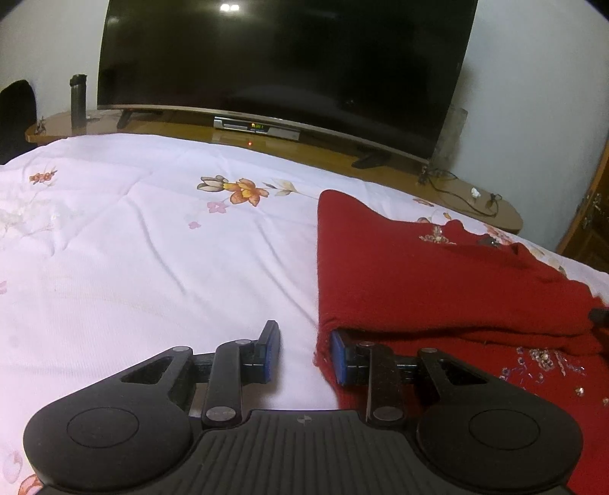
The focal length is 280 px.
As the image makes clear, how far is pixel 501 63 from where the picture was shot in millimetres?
703

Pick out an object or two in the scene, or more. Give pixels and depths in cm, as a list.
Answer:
- bed sheet [133,248]: 18.9 cm
- dark television [281,57]: 61.2 cm

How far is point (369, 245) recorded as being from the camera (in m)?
0.214

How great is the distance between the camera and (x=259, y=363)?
100 millimetres

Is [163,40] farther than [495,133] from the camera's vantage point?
No

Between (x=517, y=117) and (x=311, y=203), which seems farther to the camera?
(x=517, y=117)

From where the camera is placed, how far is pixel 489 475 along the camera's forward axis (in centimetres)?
3.4

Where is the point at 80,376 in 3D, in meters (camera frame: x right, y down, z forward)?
(-0.113, 0.057, 0.101)

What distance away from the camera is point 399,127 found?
710 millimetres

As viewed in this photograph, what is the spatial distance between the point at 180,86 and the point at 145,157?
0.581m

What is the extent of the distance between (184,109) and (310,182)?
67.8 cm

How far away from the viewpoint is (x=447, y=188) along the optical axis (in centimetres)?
80.5

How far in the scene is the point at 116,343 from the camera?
0.124m

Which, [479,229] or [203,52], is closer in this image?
[479,229]

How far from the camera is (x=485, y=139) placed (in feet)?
2.953

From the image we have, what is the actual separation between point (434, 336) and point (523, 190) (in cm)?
127.0

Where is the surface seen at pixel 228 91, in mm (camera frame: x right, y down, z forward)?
(-221, -492, 687)

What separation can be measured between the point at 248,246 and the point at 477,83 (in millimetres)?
1122
